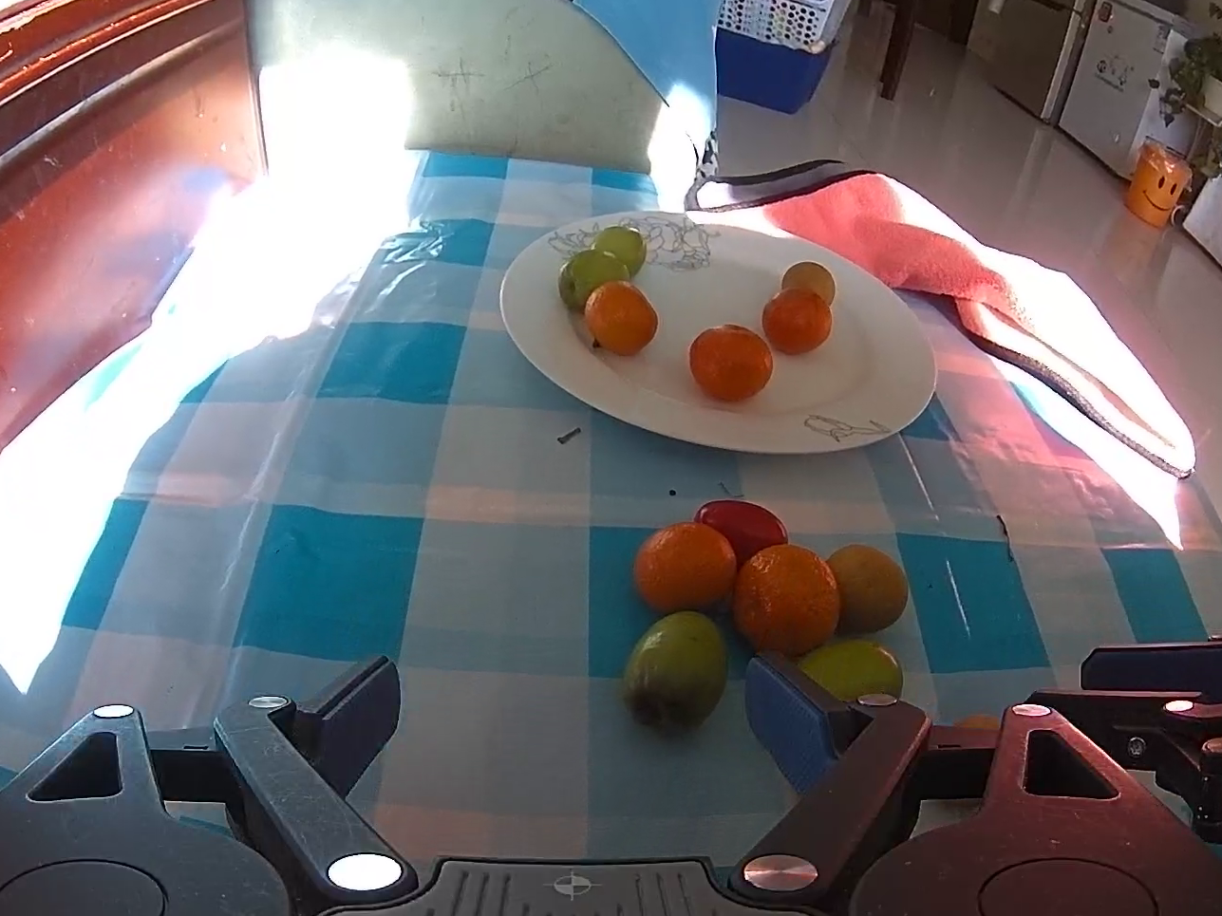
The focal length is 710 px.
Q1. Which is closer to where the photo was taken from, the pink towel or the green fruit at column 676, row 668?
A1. the green fruit

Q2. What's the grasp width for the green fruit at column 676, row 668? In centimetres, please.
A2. 2.8 centimetres

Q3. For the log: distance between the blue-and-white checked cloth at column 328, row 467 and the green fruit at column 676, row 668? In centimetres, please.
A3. 14.8 centimetres

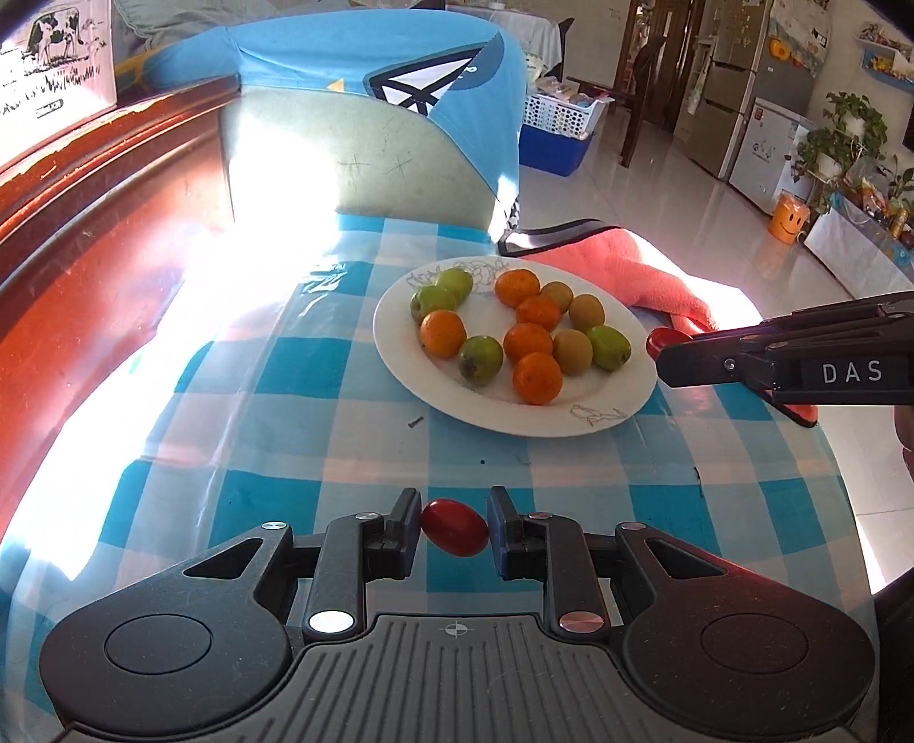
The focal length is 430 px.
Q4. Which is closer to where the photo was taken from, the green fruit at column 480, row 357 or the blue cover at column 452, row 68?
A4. the green fruit

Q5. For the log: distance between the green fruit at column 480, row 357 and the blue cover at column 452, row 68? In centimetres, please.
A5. 29.1 centimetres

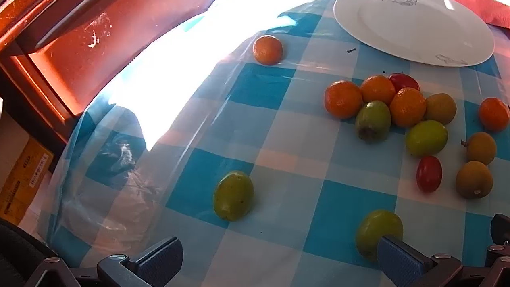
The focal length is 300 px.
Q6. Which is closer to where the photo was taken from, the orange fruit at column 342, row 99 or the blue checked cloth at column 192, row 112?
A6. the orange fruit

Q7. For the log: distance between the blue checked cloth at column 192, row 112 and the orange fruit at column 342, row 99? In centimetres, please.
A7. 14.2 centimetres

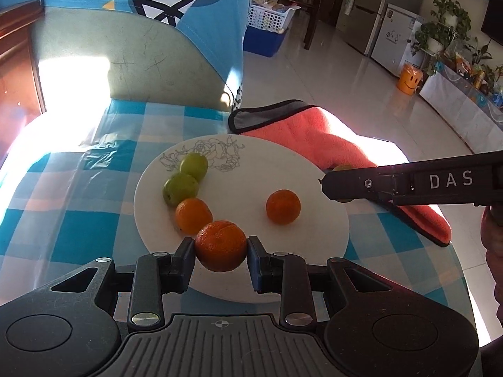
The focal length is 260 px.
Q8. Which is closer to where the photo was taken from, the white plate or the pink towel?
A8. the white plate

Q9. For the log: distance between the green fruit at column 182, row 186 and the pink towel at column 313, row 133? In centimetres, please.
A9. 20.9 centimetres

